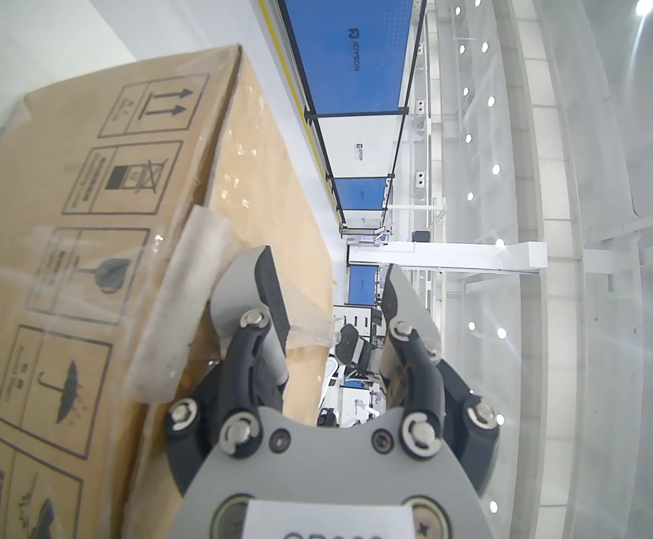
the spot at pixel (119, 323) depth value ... 7cm
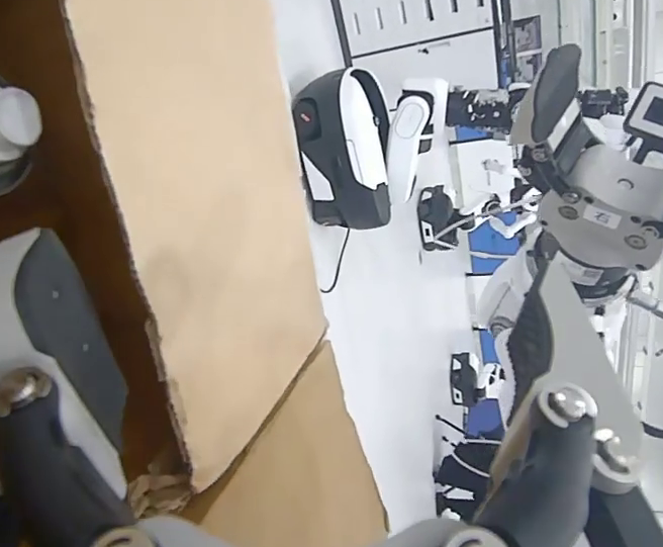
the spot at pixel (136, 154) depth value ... 12cm
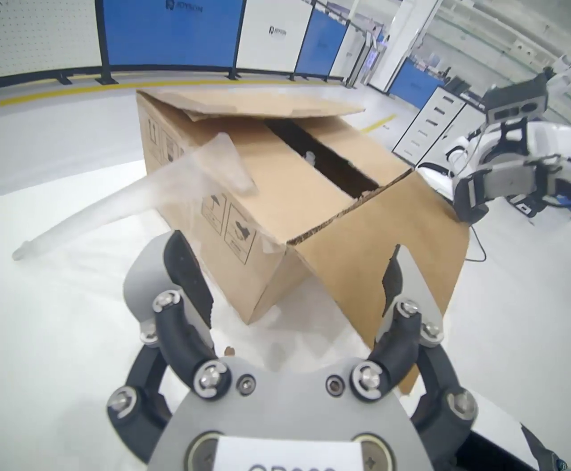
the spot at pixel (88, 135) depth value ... 118cm
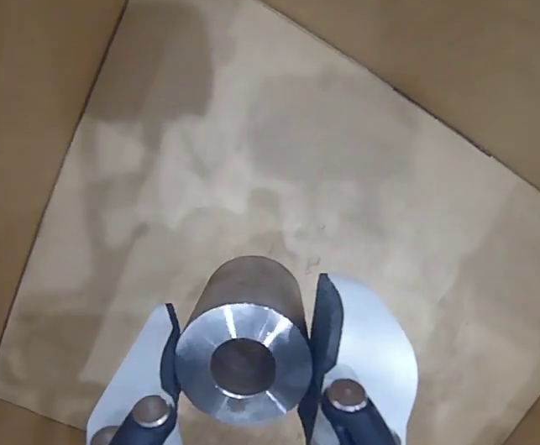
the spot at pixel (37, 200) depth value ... 17cm
